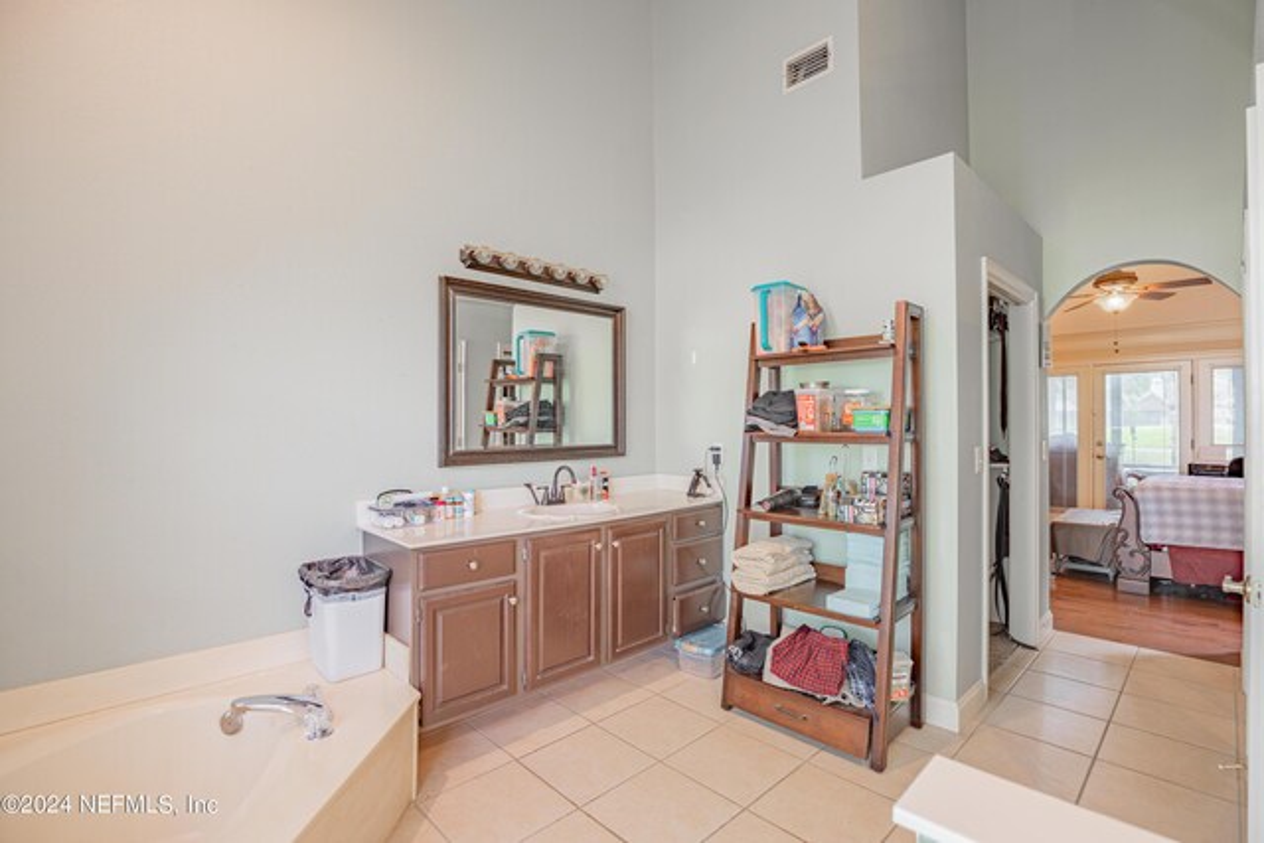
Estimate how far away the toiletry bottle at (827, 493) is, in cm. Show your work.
Opposite edges: (831, 472), (826, 518)
True size ≈ 21.9 cm
Size in the image = √((831 - 826)² + (518 - 472)²) = 46 px
Focal length ≈ 590 px
Distance from the camera = focal length · true size / size in the image = 590 · 21.9 / 46 = 280.9 cm
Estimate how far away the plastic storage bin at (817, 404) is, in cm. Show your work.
Opposite edges: (815, 382), (815, 432)
True size ≈ 23.4 cm
Size in the image = 432 - 382 = 50 px
Distance from the camera = focal length · true size / size in the image = 590 · 23.4 / 50 = 276.1 cm
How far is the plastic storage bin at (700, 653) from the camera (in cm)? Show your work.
Opposite edges: (713, 624), (713, 678)
True size ≈ 29.6 cm
Size in the image = 678 - 624 = 54 px
Distance from the camera = focal length · true size / size in the image = 590 · 29.6 / 54 = 323.4 cm
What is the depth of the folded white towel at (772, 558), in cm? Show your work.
Opposite edges: (732, 559), (810, 560)
True size ≈ 37.4 cm
Size in the image = √((810 - 732)² + (560 - 559)²) = 78 px
Distance from the camera = focal length · true size / size in the image = 590 · 37.4 / 78 = 282.9 cm
